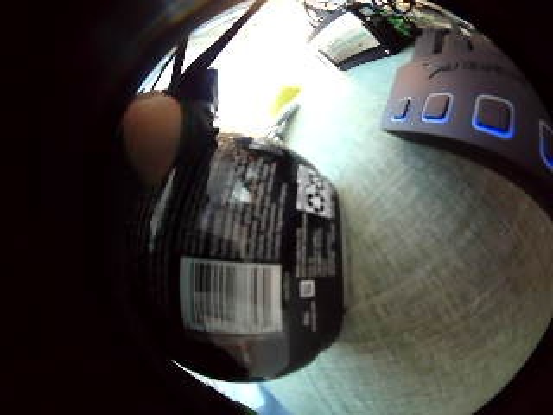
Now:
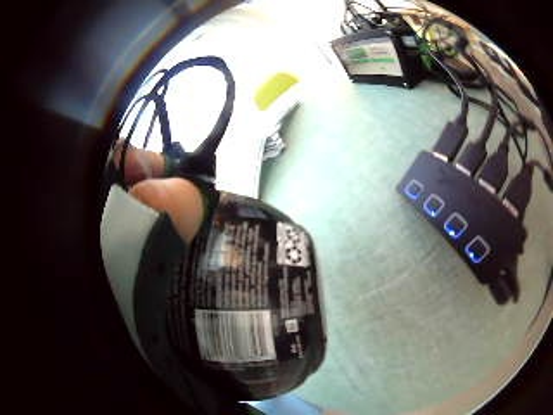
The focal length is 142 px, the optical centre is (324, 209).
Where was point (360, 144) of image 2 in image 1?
[346, 111]
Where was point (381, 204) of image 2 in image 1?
[369, 159]
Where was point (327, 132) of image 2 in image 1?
[318, 115]
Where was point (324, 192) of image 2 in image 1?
hidden
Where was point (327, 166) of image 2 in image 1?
[315, 143]
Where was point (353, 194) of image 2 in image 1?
[337, 159]
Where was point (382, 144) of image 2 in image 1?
[368, 102]
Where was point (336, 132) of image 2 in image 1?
[325, 112]
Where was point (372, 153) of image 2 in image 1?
[357, 113]
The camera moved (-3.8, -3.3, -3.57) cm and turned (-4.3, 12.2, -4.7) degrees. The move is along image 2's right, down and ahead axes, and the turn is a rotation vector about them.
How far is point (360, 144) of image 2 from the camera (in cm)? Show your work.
In image 1: (346, 111)
Lens distortion: too large to triangulate
Depth ≈ 15.7 cm
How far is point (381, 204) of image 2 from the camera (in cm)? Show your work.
In image 1: (369, 159)
Lens distortion: small
With the camera's turn undone = (369, 159) rotated by (4.3, -12.2, 4.7) degrees = (342, 152)
Shift in y = 152 - 204 = -52 px
Pixels from centre = 152 - 209 = -57 px
Depth = (focal length · move down - pixels from centre · move ahead) / shift = (142 · (-3.3) - (-57) · (-3.57)) / (-52) = (-468.6 - 203.49) / (-52) = -672.09 / (-52) = 12.9 cm
